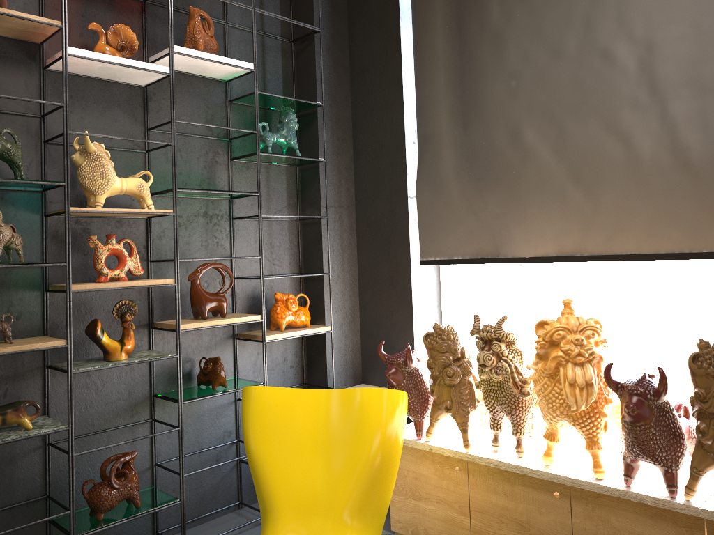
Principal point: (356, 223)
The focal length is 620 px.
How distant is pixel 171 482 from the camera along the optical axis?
3127mm

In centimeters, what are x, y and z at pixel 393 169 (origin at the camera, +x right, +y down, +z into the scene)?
(22, -32, 373)

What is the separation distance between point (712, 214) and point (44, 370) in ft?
9.59

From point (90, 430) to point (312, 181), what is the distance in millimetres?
1814

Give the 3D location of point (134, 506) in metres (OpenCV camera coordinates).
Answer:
(-1.00, 1.28, 2.77)

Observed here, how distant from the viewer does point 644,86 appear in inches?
107

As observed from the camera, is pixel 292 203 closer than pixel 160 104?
No

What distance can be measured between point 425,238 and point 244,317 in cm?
112

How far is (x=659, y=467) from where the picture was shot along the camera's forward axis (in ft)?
6.74

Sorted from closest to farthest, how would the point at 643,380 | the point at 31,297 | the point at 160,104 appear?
the point at 643,380, the point at 31,297, the point at 160,104

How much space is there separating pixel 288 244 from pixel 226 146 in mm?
704

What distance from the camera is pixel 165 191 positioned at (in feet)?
9.90

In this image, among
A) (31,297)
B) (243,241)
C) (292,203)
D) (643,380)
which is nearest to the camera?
(643,380)

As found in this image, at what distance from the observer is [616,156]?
9.16ft

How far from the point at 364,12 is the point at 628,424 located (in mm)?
2857

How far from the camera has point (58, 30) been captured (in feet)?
8.70

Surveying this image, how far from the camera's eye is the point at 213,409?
3325 millimetres

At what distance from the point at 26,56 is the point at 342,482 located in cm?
227

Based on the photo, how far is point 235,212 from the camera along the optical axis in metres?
3.51

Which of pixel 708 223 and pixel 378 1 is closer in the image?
pixel 708 223

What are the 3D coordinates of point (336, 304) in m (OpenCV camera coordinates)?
(-0.13, 0.50, 3.78)

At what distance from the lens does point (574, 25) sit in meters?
2.94

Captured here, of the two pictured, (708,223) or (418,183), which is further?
(418,183)
